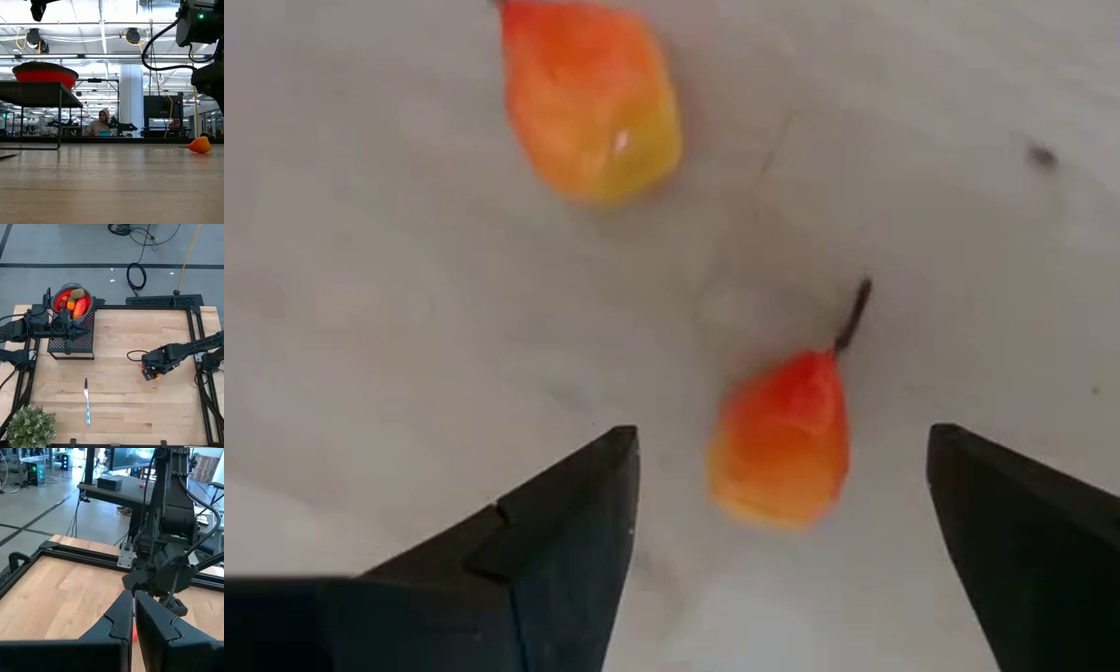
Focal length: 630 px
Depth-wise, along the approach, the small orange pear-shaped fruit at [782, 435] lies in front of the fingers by 1.2 cm.
